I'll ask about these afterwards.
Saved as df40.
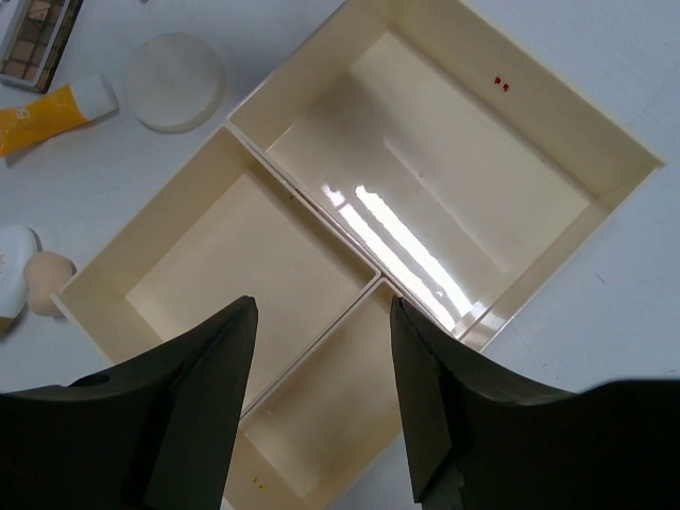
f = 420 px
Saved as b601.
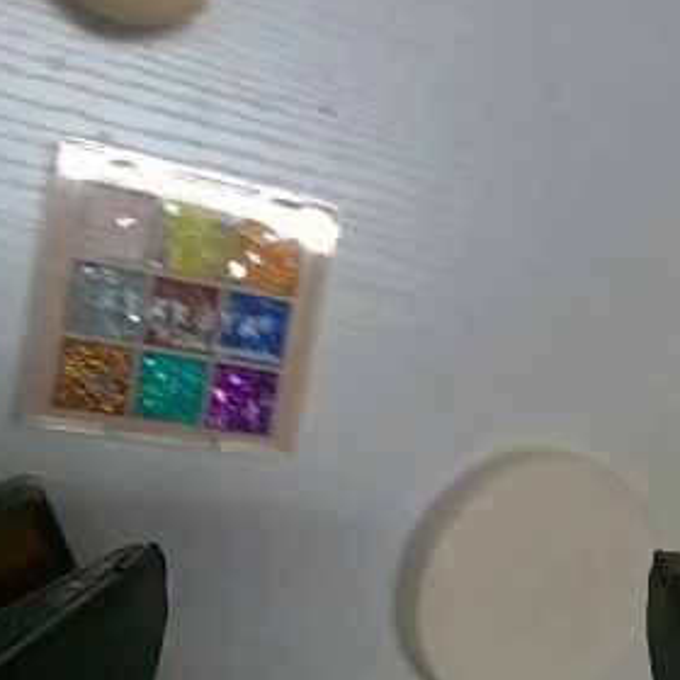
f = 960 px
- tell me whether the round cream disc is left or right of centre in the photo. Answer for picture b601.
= right
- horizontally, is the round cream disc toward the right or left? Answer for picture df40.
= left
